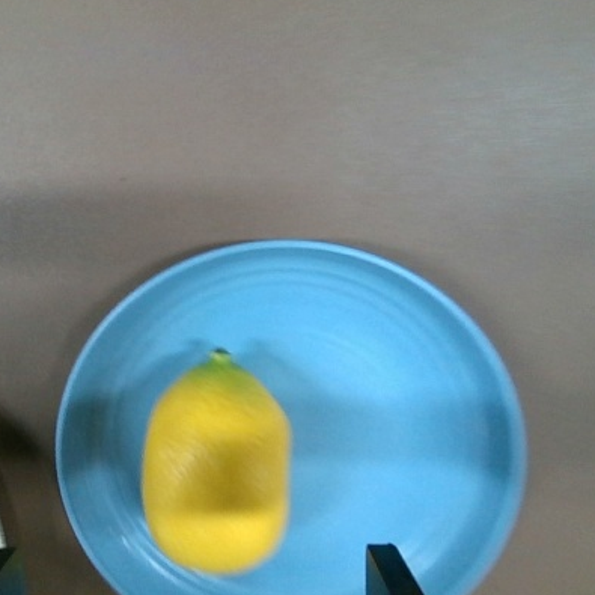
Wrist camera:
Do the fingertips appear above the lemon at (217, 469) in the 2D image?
no
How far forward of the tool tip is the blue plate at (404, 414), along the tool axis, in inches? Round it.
3 in
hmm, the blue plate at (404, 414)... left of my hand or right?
right
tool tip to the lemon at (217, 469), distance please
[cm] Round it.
5 cm
